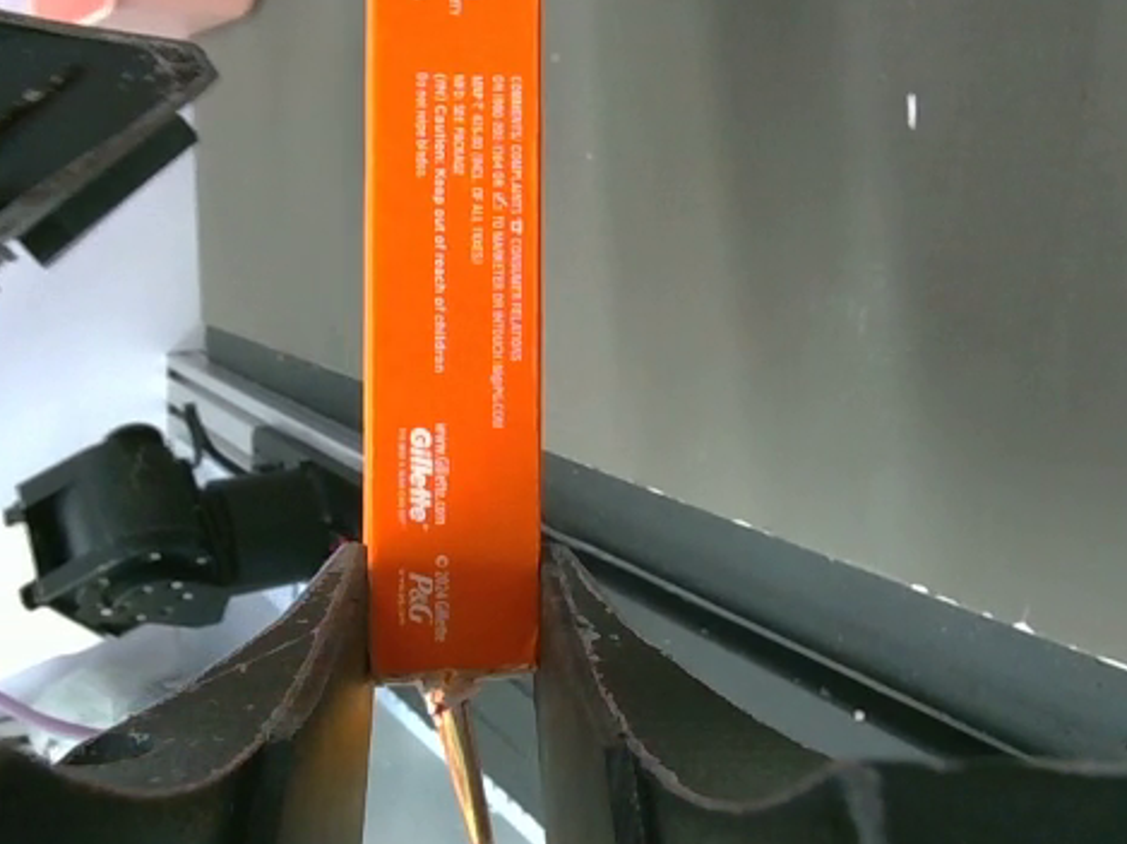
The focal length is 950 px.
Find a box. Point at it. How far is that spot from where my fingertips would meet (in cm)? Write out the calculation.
Where the fingertips would meet: pixel (459, 564), depth ≈ 14.9 cm
Box: pixel (452, 212), depth ≈ 12.9 cm
Forward = object depth - fingertip depth = 12.9 - 14.9 = -2.0 cm
Right of the fingertips ≈ 0.0 cm
Down from the fingertips ≈ -5.1 cm
Straight-line distance = √(forward² + right² + down²) = √((-2.0)² + 0.0² + (-5.1)²) = 5.5 cm
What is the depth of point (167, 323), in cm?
75.8
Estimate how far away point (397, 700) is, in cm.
47.9
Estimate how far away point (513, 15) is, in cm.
13.0
